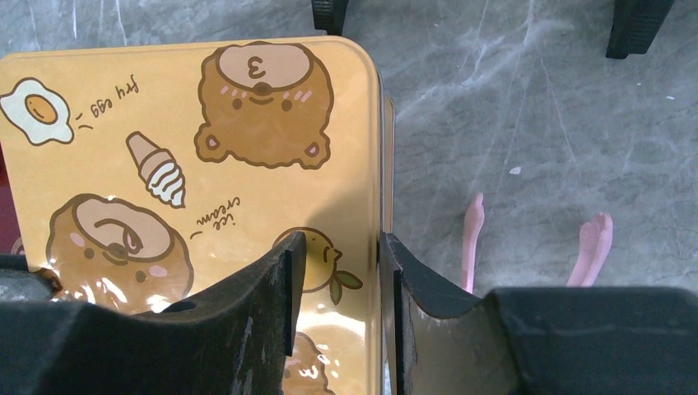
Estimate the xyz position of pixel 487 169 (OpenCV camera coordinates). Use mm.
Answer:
(72, -15, 195)

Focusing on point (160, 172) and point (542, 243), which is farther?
point (542, 243)

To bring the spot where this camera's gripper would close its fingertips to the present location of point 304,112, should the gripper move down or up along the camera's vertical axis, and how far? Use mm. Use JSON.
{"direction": "up", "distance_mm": 52}

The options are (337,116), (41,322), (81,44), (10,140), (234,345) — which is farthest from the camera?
(81,44)

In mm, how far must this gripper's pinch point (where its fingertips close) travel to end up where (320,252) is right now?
10

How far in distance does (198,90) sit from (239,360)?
0.397ft

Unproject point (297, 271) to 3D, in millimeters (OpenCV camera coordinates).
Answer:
(-21, 27, 128)

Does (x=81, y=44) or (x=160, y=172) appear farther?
(x=81, y=44)

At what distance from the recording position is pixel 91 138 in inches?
6.34

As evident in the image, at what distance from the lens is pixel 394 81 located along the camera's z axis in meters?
0.211

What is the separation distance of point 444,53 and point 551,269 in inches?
5.15

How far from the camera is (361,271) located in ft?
0.473

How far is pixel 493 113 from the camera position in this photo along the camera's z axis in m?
0.194

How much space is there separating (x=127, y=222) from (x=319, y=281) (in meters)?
0.097

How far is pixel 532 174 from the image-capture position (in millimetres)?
188

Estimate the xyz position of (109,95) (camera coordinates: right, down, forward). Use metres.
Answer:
(-0.109, -0.045, 0.156)

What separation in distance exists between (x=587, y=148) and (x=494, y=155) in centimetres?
4.5

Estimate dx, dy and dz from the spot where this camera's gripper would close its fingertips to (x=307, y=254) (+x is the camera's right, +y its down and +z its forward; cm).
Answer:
(-1.4, 0.6, 0.1)

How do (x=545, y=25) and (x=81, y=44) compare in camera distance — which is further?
(x=81, y=44)

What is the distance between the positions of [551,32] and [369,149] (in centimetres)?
12.4

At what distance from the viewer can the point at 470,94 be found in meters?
0.197

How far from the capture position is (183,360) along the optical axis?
0.051 m

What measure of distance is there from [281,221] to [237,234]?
22 millimetres

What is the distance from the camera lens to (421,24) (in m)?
0.205

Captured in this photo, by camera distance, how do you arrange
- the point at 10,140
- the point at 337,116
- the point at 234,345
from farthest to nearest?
the point at 10,140 > the point at 337,116 > the point at 234,345

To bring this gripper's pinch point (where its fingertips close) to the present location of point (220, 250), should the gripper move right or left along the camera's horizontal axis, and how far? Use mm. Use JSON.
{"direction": "left", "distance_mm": 55}

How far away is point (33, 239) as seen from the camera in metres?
0.176
